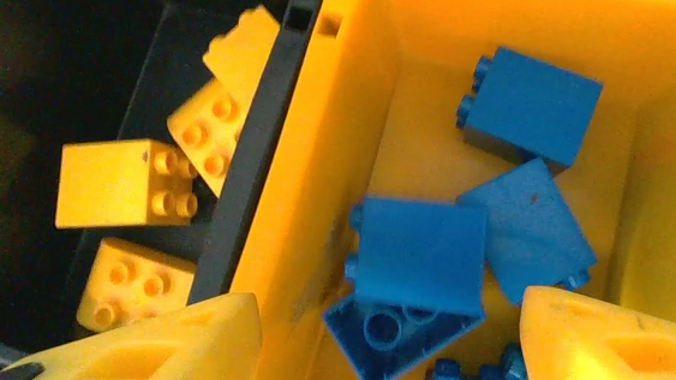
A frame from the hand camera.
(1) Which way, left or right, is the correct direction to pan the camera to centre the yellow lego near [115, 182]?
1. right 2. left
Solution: 2. left
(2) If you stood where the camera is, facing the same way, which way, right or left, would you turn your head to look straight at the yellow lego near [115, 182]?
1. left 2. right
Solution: 1. left
